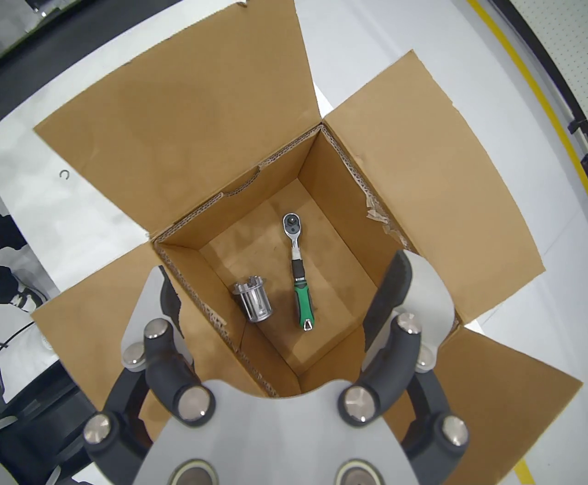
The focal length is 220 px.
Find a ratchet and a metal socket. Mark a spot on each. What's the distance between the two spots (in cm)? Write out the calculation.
Ratchet: at (297, 270), depth ≈ 38.0 cm
Metal socket: at (255, 303), depth ≈ 34.5 cm
Offset in the image plane ≈ 8.1 cm
Depth offset = 38.0 - 34.5 = 3.5 cm
Total distance = sqrt(offset in the image plane^2 + depth offset^2) = sqrt(8.1^2 + 3.5^2) = 8.8 cm
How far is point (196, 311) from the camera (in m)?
0.226
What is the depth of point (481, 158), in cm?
24.2
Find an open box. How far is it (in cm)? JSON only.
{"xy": [183, 128], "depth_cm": 19.0}
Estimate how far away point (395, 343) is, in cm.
6.8
